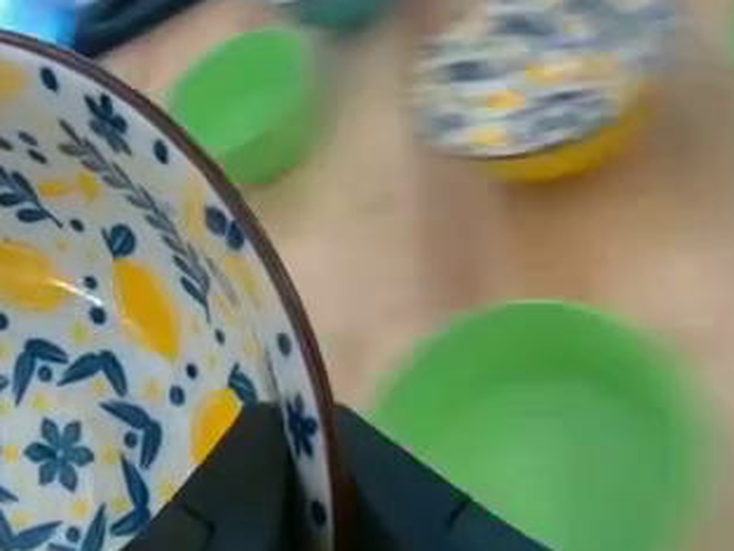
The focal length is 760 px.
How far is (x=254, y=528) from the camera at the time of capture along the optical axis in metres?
0.067

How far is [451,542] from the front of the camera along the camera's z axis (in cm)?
6.8

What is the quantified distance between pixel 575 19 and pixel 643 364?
20.3 cm

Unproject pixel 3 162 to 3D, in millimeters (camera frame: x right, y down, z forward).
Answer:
(-62, -20, 123)

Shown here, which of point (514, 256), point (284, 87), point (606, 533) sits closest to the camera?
point (606, 533)

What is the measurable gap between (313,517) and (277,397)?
0.018 m

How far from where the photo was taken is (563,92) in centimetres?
39.5

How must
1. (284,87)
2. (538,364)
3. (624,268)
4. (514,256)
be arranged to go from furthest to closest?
(284,87), (514,256), (624,268), (538,364)

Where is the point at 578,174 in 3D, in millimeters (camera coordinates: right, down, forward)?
(101, -49, 403)

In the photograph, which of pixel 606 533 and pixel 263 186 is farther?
pixel 263 186

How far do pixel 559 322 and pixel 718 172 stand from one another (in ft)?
0.387

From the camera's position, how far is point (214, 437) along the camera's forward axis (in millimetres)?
125

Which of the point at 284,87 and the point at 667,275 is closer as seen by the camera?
the point at 667,275

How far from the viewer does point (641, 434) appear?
1.026 ft

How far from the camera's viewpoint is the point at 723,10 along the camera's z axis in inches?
16.69

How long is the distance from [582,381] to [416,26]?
0.295m

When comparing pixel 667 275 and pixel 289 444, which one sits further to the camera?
pixel 667 275

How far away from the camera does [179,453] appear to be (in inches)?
5.10

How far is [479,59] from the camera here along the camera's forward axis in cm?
43.2

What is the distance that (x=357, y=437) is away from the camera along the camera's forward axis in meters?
0.094

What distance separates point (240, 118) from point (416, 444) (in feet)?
1.039

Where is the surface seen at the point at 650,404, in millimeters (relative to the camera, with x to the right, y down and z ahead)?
(105, 49, 308)

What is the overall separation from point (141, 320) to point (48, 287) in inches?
0.88
